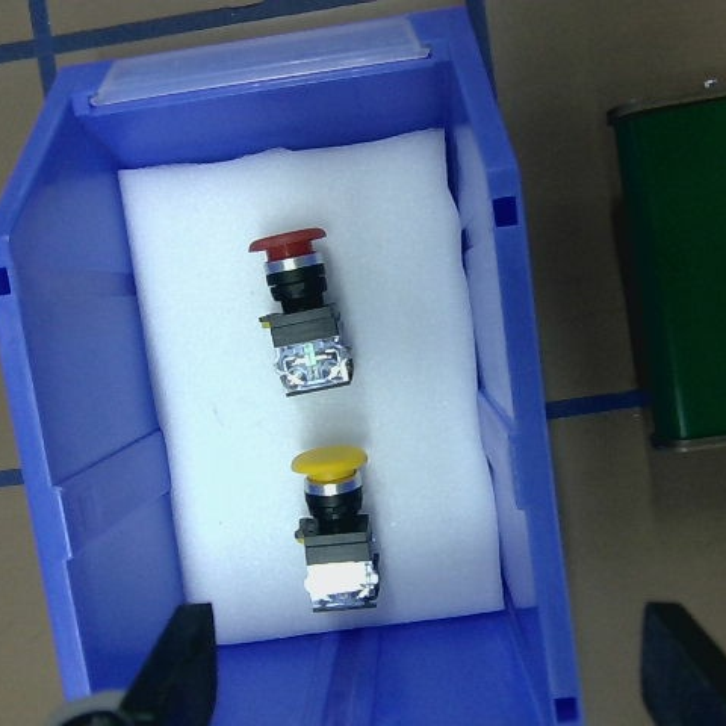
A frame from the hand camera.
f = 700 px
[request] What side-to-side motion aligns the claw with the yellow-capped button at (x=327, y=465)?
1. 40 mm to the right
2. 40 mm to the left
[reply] 2. 40 mm to the left
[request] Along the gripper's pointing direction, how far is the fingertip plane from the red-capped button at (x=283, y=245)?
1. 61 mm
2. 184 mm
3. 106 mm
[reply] 2. 184 mm
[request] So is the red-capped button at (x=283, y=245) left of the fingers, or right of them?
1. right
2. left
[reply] 2. left
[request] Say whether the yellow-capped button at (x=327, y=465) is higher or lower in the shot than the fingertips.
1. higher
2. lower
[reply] 1. higher
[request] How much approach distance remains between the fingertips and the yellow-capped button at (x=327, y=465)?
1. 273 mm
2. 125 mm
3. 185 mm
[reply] 3. 185 mm
